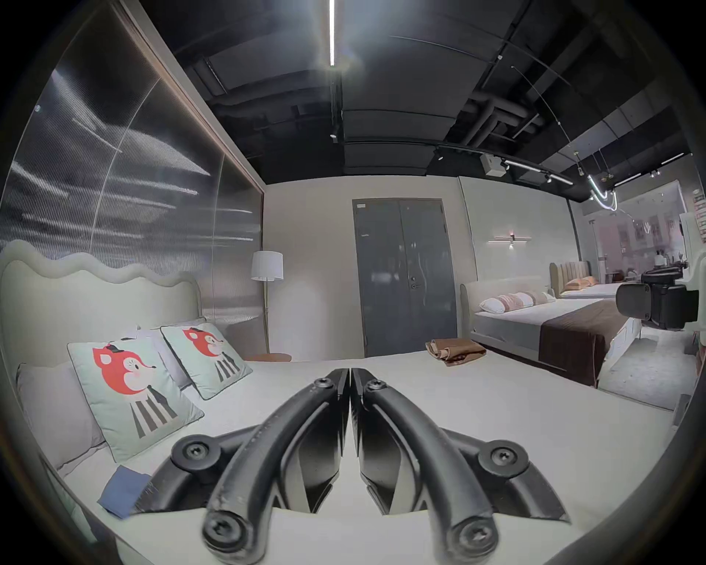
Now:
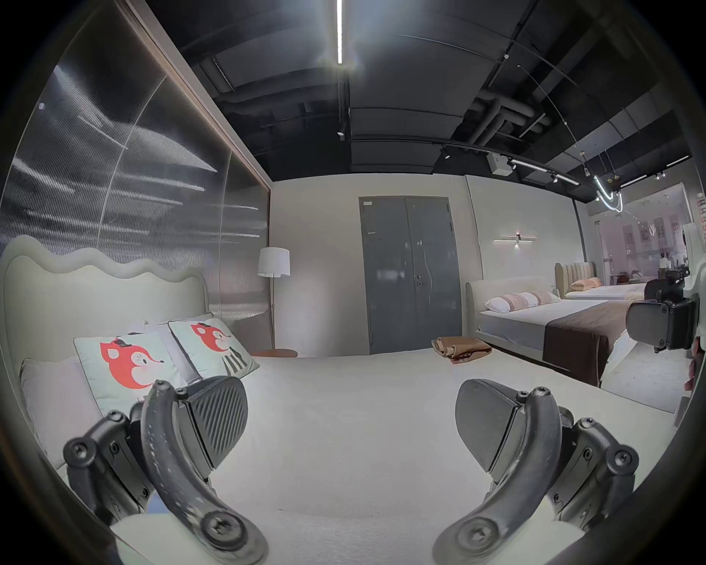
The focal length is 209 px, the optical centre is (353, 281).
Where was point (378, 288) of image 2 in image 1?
[373, 290]
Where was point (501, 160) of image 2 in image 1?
[494, 161]
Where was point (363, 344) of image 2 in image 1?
[357, 346]
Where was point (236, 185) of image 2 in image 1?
[229, 189]
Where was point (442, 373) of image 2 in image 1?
[436, 375]
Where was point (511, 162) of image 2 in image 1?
[504, 163]
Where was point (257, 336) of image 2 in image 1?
[251, 340]
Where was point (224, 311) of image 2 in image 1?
[217, 315]
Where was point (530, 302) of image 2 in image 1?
[525, 303]
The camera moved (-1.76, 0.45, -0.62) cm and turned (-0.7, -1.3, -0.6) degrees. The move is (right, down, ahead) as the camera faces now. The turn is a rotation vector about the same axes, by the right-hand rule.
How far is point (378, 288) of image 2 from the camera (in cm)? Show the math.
In image 1: (373, 290)
Lens distortion: small
Corrected for the turn = (373, 290) rotated by (0.7, 1.3, 0.6) degrees = (378, 288)
Shift in x = 378 - 378 = 0 px, too small to triangulate
Depth by eye ~ 293.8 cm
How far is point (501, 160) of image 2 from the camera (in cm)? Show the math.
In image 1: (494, 161)
Lens distortion: too large to triangulate
Depth by eye ~ 286.7 cm
